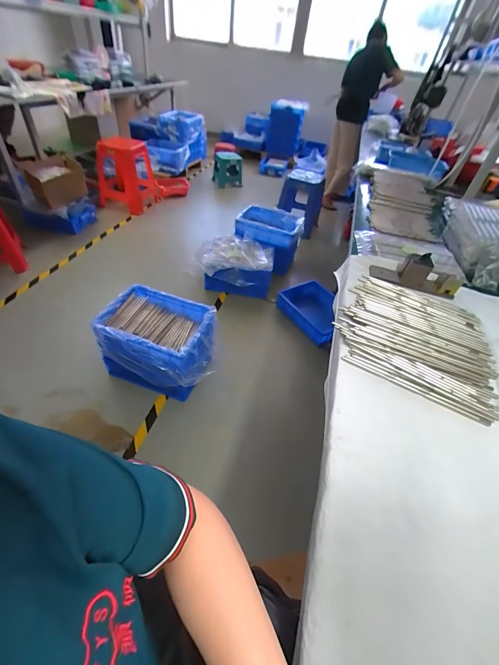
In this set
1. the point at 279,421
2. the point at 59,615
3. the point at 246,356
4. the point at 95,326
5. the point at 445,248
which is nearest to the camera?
the point at 59,615

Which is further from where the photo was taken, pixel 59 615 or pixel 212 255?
pixel 212 255

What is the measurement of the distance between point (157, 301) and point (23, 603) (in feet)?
3.929

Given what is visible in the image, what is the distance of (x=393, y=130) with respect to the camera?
1973mm

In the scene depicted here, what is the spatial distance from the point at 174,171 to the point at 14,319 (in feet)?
5.678

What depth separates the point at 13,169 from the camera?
1.672 meters

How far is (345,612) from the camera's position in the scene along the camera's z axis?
0.307 meters

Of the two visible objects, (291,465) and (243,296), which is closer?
(291,465)

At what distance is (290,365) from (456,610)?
1.202m

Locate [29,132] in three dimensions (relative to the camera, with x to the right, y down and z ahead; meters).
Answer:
(-1.300, -1.182, 1.736)

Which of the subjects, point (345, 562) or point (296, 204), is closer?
point (345, 562)

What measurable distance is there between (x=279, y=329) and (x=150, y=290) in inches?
29.19

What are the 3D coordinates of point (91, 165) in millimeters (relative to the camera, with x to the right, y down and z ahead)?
(-1221, -1287, 2271)

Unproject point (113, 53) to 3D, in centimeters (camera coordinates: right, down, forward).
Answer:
(-91.9, -189.1, 199.6)

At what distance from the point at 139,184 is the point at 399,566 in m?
2.555

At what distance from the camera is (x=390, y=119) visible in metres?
1.922

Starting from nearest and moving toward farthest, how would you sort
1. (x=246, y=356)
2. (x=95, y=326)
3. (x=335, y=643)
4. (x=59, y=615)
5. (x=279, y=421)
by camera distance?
1. (x=59, y=615)
2. (x=335, y=643)
3. (x=95, y=326)
4. (x=279, y=421)
5. (x=246, y=356)

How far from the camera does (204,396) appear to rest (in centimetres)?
138.0

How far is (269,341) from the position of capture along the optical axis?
164.4 centimetres

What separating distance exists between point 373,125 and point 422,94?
0.290 metres

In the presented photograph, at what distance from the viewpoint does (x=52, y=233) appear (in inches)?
74.88

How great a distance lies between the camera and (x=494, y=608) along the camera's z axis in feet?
1.046

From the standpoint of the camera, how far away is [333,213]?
248.3cm
